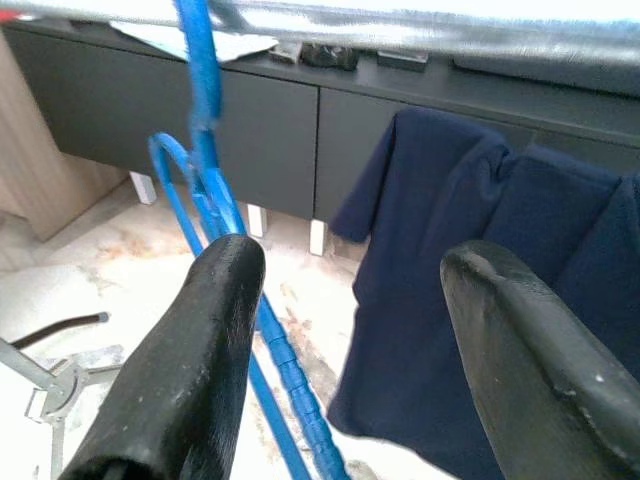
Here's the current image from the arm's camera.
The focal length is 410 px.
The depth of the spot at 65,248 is 114.2 centimetres.
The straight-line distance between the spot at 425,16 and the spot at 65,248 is 129.4 centimetres.
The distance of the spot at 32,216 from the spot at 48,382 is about 75.7 centimetres.
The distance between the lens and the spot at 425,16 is 9.6 centimetres.
